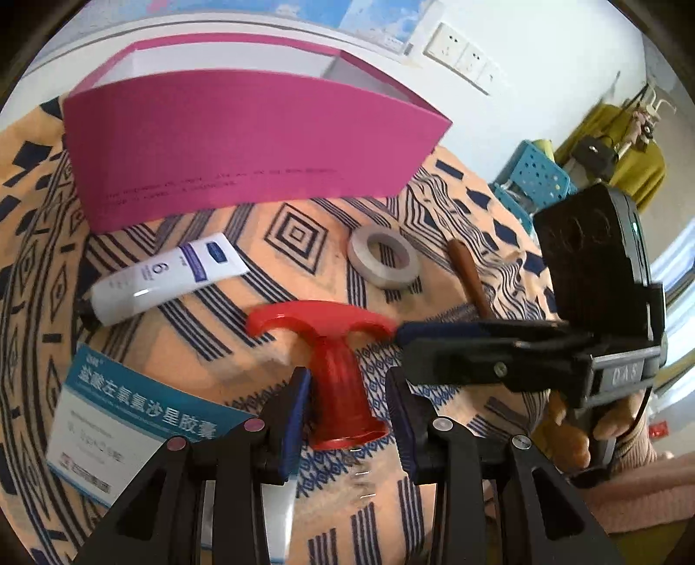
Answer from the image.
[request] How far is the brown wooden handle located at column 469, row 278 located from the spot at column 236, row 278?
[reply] approx. 7.7 in
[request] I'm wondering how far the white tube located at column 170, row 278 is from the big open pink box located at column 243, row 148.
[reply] approx. 3.6 in
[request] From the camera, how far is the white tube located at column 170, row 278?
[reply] approx. 4.6 in
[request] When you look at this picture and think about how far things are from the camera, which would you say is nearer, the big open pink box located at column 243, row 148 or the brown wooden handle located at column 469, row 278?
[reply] the big open pink box
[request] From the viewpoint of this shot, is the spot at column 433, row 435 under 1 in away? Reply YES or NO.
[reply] NO
